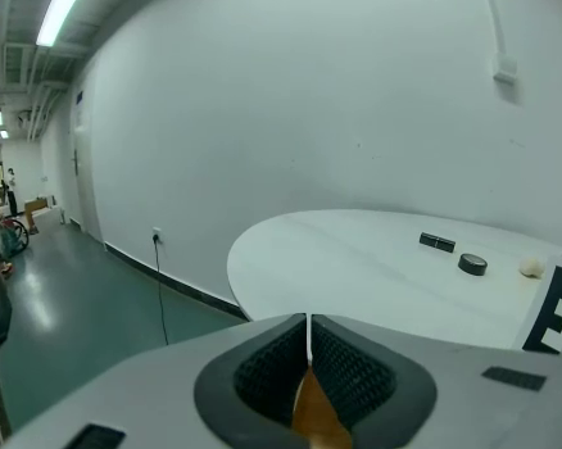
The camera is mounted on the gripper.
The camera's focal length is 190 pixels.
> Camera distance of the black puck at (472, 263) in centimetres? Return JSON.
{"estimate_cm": 22.0}
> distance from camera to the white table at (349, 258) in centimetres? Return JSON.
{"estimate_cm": 29.5}
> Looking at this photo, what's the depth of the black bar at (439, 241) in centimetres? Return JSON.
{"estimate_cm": 31.1}
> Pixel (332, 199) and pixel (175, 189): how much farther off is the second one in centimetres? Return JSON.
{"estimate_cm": 35.8}
